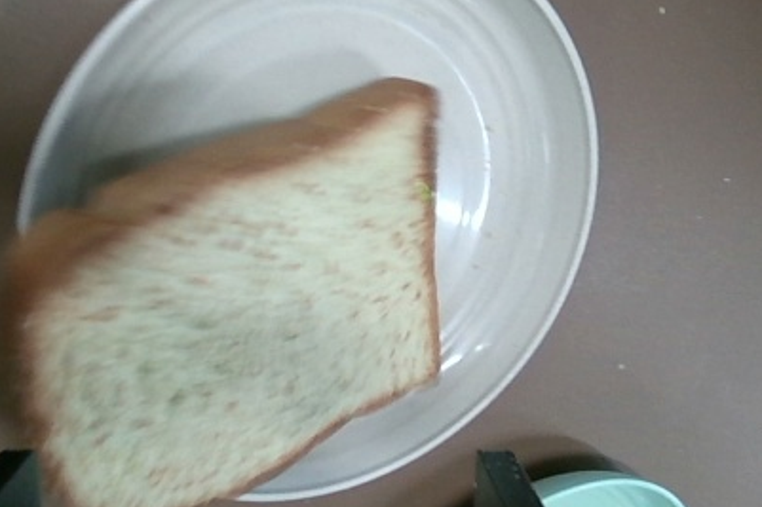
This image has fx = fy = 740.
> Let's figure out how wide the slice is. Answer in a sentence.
I'd put it at 13.3 centimetres.
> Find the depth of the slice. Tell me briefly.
20.3 centimetres from the camera.
